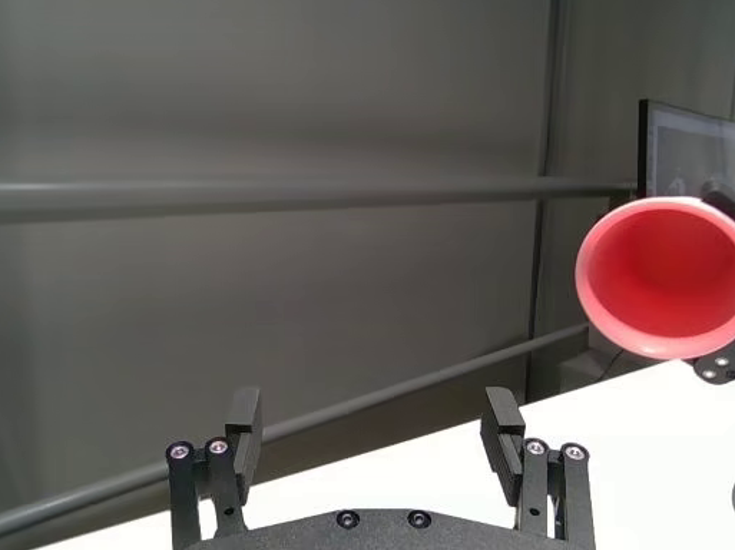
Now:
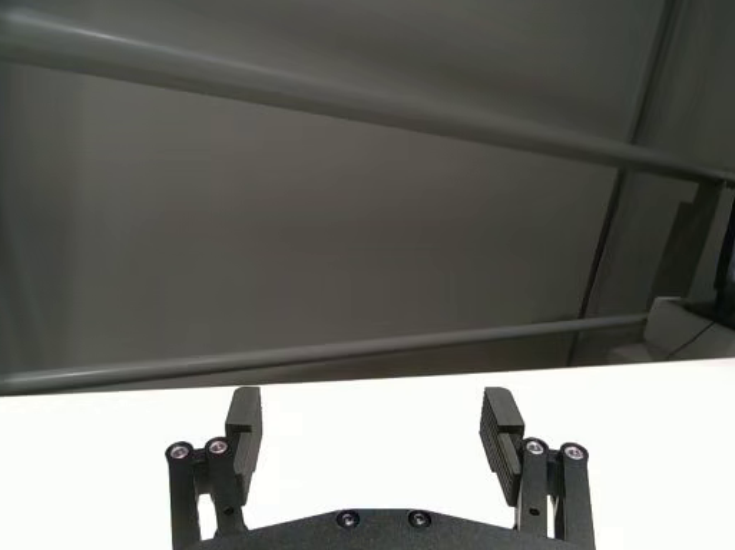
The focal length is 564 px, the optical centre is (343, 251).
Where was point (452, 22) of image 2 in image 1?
[360, 93]
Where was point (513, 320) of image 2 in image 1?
[468, 351]
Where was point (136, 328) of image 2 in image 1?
[107, 437]
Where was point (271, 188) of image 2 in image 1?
[217, 277]
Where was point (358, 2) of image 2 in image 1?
[271, 92]
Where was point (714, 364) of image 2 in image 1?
[642, 374]
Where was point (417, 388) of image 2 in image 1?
[380, 461]
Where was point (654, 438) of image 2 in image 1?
[593, 464]
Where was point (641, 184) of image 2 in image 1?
[560, 207]
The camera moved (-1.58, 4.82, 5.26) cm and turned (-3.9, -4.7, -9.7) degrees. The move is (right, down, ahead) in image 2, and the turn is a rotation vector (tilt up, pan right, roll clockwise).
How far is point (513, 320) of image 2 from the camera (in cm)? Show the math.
Same point in image 1: (468, 351)
Lens distortion: small
Without the rotation = (468, 351) rotated by (3.9, 4.7, 9.7) degrees = (500, 337)
Shift in y = 337 - 320 = 17 px
Pixels from centre = 337 - 251 = 86 px
Depth = (focal length * move down - pixels from centre * move ahead) / shift = (564 * 4.82 - 86 * 5.26) / 17 = (2718.48 - 452.36) / 17 = 2266.12 / 17 = 133.3 cm
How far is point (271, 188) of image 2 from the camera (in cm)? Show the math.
Same point in image 1: (217, 277)
Lens distortion: small
Without the rotation = (217, 277) rotated by (3.9, 4.7, 9.7) degrees = (265, 221)
Shift in y = 221 - 188 = 33 px
Pixels from centre = 221 - 251 = -30 px
Depth = (focal length * move down - pixels from centre * move ahead) / shift = (564 * 4.82 - (-30) * 5.26) / 33 = (2718.48 - (-157.8)) / 33 = 2876.28 / 33 = 87.2 cm
